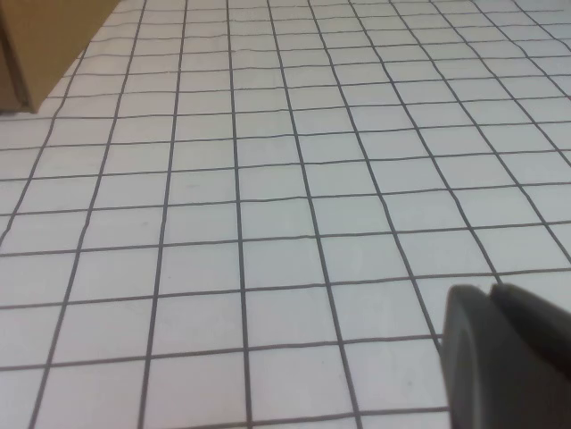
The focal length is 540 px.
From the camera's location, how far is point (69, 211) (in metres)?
0.352

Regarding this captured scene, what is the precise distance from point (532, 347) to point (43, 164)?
0.378m

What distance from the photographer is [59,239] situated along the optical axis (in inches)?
13.07

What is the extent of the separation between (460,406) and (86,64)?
0.503 metres

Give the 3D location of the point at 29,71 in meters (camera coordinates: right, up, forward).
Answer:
(-0.198, 0.119, 0.433)

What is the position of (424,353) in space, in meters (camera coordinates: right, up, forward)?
(0.072, -0.065, 0.266)

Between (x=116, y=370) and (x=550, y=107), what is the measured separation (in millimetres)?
394

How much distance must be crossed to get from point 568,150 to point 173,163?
0.953 feet

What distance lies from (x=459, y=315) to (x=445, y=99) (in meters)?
0.392

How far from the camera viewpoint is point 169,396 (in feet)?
0.818

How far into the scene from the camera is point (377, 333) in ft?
0.903

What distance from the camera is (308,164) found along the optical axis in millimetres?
391

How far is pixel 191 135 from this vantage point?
42.2 centimetres

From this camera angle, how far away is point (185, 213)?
349 mm

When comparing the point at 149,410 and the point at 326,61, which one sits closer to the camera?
the point at 149,410

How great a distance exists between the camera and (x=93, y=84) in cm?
48.7

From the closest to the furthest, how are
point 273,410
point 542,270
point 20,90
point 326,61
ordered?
point 273,410 < point 542,270 < point 20,90 < point 326,61

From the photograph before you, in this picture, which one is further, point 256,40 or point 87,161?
point 256,40

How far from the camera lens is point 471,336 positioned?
0.094 meters

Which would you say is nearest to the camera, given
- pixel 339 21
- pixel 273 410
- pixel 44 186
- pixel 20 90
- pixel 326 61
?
pixel 273 410

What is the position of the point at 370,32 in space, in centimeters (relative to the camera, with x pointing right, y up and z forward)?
(9.8, 19.9, 57.4)

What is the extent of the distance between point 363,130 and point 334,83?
0.084 m

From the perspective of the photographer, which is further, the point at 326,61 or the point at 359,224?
the point at 326,61
